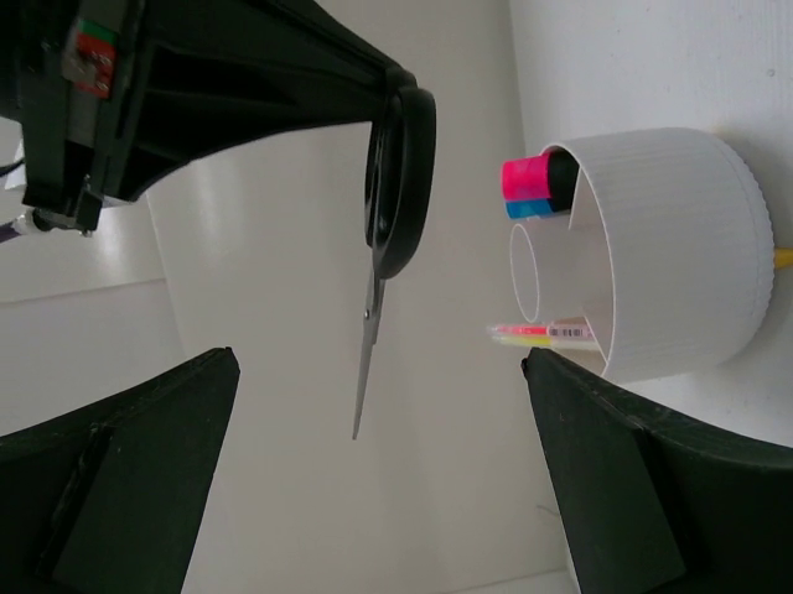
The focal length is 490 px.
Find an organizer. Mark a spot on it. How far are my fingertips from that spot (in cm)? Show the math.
Where the fingertips would meet: at (380, 357), depth ≈ 14.9 cm
Organizer: at (659, 254), depth ≈ 22.2 cm
Ahead = object depth − fingertip depth = 22.2 − 14.9 = 7.3 cm
Right of the fingertips ≈ 12.5 cm
Down from the fingertips ≈ -3.9 cm
Distance = √(ahead² + right² + down²) = √(7.3² + 12.5² + (-3.9)²) = 15.0 cm
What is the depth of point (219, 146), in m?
0.17
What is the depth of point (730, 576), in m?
0.06
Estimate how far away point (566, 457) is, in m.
0.12
